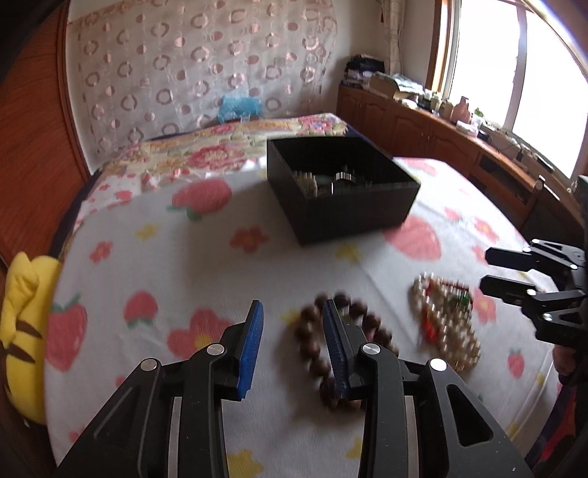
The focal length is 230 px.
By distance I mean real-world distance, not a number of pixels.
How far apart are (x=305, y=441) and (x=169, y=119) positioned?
6.906 feet

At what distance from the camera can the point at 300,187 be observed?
0.558 ft

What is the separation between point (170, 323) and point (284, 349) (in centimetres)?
8.8

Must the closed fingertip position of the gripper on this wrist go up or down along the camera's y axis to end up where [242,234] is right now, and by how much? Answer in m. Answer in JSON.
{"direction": "up", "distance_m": 0.050}

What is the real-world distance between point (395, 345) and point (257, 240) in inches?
5.78

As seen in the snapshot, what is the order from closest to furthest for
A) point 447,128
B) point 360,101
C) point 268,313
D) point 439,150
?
1. point 268,313
2. point 447,128
3. point 439,150
4. point 360,101

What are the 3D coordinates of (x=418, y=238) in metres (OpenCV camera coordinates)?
(0.137, -0.013, 0.222)

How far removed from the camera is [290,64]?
1470 millimetres

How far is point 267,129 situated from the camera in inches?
44.77

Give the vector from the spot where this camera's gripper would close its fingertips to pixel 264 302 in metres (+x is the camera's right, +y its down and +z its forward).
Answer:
(-0.022, 0.005, 0.035)

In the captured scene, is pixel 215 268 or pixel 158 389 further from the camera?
pixel 215 268

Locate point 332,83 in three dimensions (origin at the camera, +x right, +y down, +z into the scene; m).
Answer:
(0.370, -1.596, 1.713)

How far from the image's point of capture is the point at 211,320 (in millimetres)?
152

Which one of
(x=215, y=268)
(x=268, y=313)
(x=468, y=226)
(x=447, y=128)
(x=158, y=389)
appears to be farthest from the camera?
(x=447, y=128)

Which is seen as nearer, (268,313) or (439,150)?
(268,313)

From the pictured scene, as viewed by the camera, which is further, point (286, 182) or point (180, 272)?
point (286, 182)

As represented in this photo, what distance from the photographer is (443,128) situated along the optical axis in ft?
3.33

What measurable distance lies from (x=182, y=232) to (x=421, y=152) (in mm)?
1558

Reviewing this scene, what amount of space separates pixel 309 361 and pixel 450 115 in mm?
1820

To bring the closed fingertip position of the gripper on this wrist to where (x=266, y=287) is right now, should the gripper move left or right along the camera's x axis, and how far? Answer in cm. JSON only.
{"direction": "left", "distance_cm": 2.1}

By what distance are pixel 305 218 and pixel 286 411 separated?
0.460 ft

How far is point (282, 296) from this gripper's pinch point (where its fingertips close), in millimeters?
40

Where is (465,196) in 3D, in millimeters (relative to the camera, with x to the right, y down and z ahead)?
(301, -93, 304)

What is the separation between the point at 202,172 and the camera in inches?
30.37

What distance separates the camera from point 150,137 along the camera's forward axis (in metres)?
1.49

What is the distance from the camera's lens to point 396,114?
131.8 cm

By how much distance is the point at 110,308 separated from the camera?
0.475ft
